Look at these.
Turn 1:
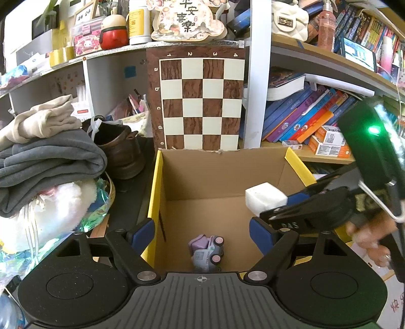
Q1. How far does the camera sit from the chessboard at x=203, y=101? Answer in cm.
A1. approximately 27.5 cm

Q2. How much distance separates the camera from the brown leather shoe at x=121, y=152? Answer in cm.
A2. approximately 31.6 cm

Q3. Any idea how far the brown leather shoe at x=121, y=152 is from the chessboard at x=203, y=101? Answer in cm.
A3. approximately 16.7 cm

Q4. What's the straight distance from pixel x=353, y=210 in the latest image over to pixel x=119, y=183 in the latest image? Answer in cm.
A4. approximately 37.0 cm

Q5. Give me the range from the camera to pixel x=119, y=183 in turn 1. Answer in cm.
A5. approximately 35.0 cm

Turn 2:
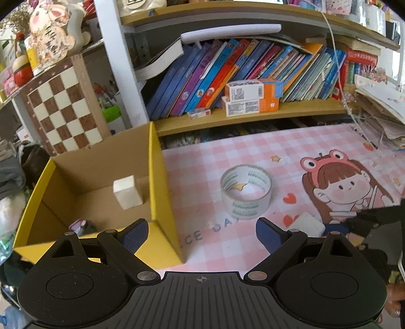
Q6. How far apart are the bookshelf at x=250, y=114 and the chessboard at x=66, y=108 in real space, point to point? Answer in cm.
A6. approximately 42.4 cm

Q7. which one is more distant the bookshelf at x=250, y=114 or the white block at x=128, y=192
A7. the bookshelf

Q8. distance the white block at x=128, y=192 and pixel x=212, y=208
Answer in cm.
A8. approximately 14.7 cm

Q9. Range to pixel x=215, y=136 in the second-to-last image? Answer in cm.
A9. approximately 31.1 cm

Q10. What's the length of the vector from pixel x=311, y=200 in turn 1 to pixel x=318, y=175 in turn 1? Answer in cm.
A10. approximately 38.0 cm

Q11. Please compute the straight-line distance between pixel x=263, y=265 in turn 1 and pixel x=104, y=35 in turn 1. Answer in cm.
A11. approximately 49.3 cm

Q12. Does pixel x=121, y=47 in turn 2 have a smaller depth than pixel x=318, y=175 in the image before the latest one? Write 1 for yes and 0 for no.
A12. 1

